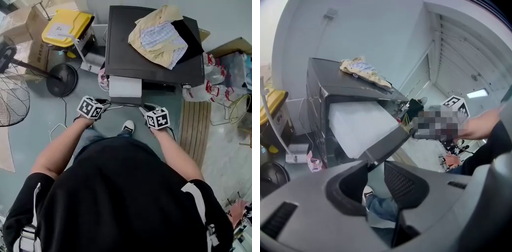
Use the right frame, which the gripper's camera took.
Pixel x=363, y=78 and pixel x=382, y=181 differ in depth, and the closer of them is pixel x=363, y=78.
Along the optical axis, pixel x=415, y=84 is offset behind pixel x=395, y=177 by 312.9 cm.
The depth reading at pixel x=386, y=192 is 74.1 cm.
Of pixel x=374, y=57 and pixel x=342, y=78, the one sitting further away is pixel x=374, y=57.
